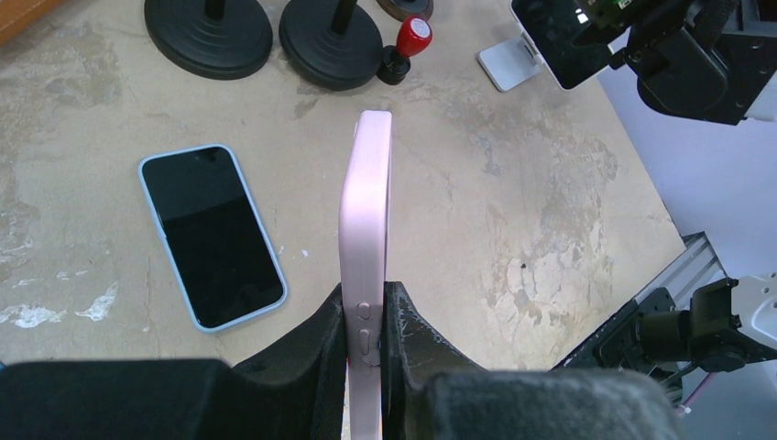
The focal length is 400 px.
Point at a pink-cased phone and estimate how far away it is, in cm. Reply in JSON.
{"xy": [365, 221], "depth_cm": 9.7}
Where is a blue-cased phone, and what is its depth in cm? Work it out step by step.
Pixel: (213, 235)
Opposite edges: (181, 151), (246, 320)
Size in pixels = √((246 - 181)² + (320 - 151)²) = 181 px
Actual size ≈ 14.9 cm
Depth = focal length · actual size / size in pixels = 400 · 14.9 / 181 = 32.9 cm
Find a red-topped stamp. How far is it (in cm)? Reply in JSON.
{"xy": [409, 38], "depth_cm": 40.8}
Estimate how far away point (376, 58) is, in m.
0.442
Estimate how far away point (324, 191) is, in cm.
38.8
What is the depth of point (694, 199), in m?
0.689
